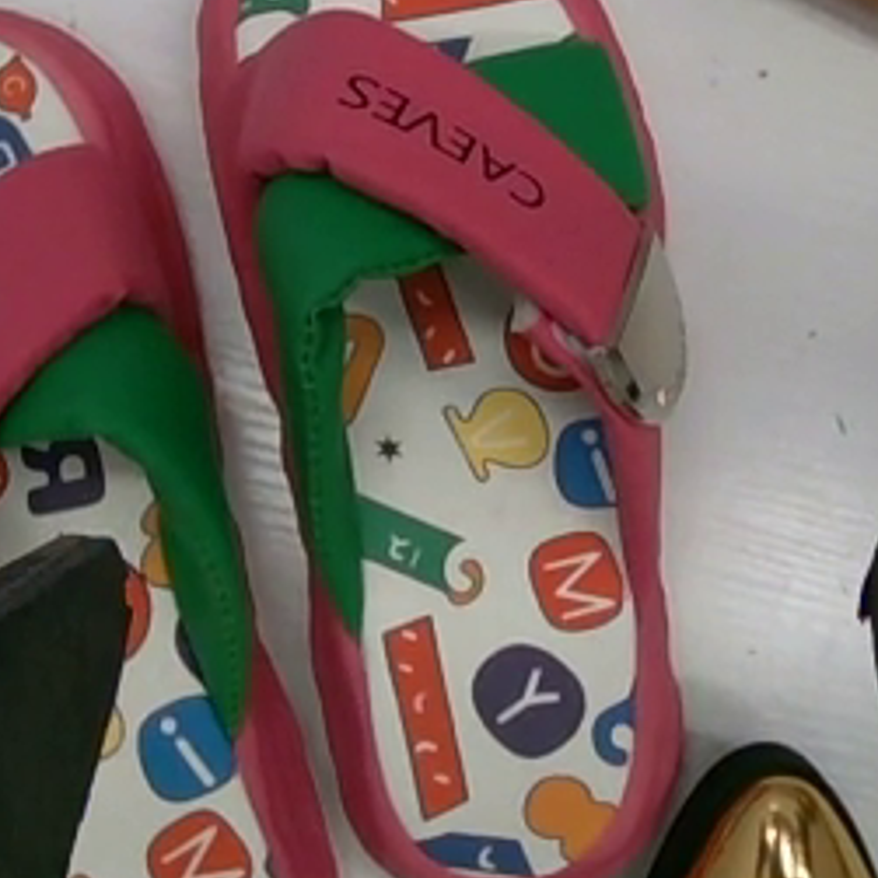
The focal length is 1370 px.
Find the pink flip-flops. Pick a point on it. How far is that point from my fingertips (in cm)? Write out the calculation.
Where the fingertips would meet: at (494, 560), depth ≈ 14.9 cm
Pink flip-flops: at (435, 428), depth ≈ 32.3 cm
Ahead = object depth − fingertip depth = 32.3 − 14.9 = 17.4 cm
Right of the fingertips ≈ -2.1 cm
Down from the fingertips ≈ -1.2 cm
Straight-line distance = √(ahead² + right² + down²) = √(17.4² + (-2.1)² + (-1.2)²) = 17.6 cm
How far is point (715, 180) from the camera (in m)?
0.375
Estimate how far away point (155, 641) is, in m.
0.307
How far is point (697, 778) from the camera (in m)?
0.356
